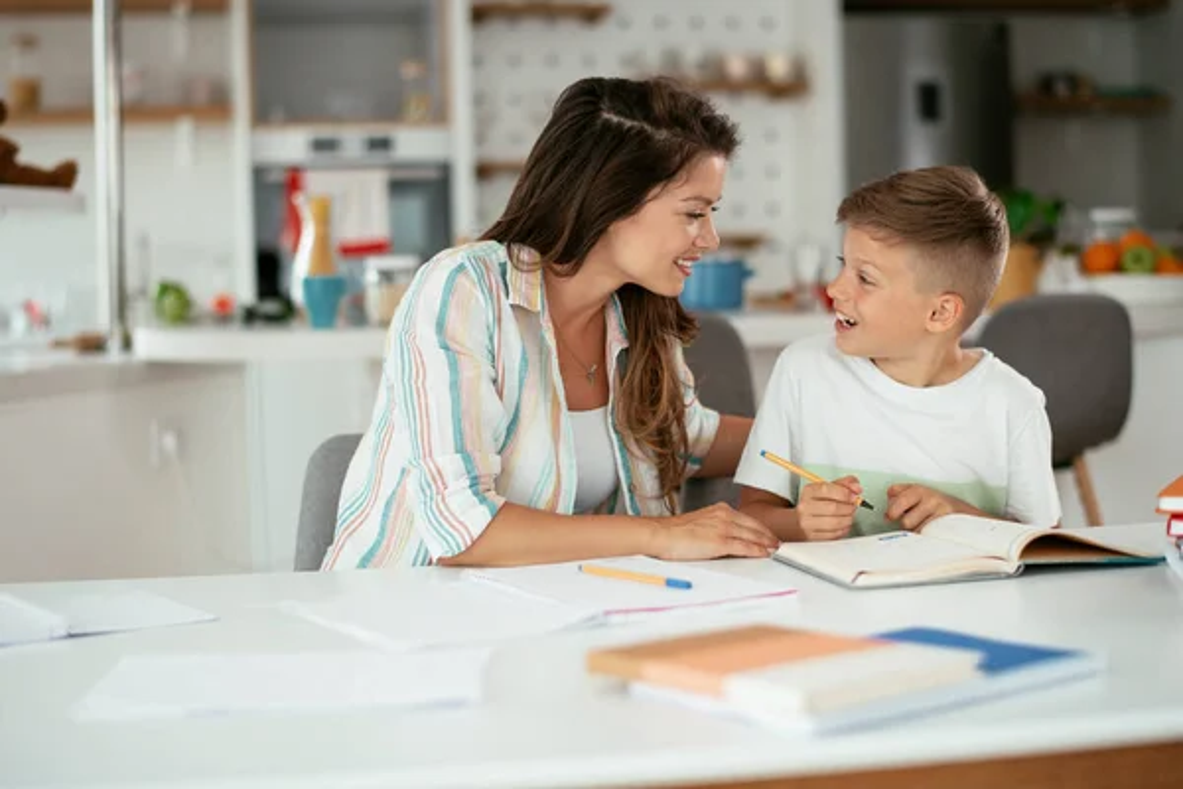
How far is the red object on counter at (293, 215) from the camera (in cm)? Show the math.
Edges: (294, 167), (289, 253)
Actual span ≈ 34.9 cm
Span in the image = √((294 - 289)² + (253 - 167)²) = 86 px
Focal length ≈ 1560 px
Depth = focal length × actual span / span in the image = 1560 × 34.9 / 86 = 633.1 cm
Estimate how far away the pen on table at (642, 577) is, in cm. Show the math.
Edges: (579, 567), (692, 585)
Actual span ≈ 10.0 cm
Span in the image = √((692 - 579)² + (585 - 567)²) = 114 px
Depth = focal length × actual span / span in the image = 1560 × 10.0 / 114 = 136.8 cm
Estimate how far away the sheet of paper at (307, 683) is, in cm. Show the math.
Edges: (90, 688), (483, 680)
Actual span ≈ 25.4 cm
Span in the image = √((483 - 90)² + (688 - 680)²) = 393 px
Depth = focal length × actual span / span in the image = 1560 × 25.4 / 393 = 100.8 cm
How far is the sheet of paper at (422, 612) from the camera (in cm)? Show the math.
Edges: (288, 606), (594, 617)
Actual span ≈ 23.8 cm
Span in the image = √((594 - 288)² + (617 - 606)²) = 306 px
Depth = focal length × actual span / span in the image = 1560 × 23.8 / 306 = 121.3 cm
